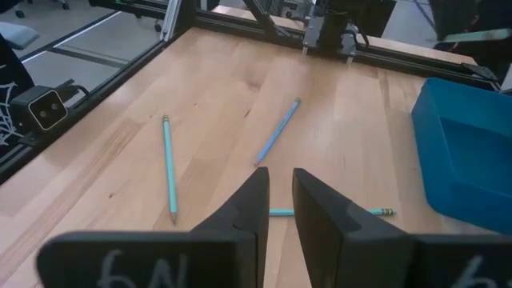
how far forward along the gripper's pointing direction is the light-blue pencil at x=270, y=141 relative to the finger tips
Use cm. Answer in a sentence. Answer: The remaining forward travel before the fingers are even with the light-blue pencil at x=270, y=141 is 27.0 centimetres.
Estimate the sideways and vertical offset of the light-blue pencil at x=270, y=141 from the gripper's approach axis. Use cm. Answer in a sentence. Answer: To center the light-blue pencil at x=270, y=141 on the tool axis, the gripper moves 1.1 centimetres to the right and 8.0 centimetres down.
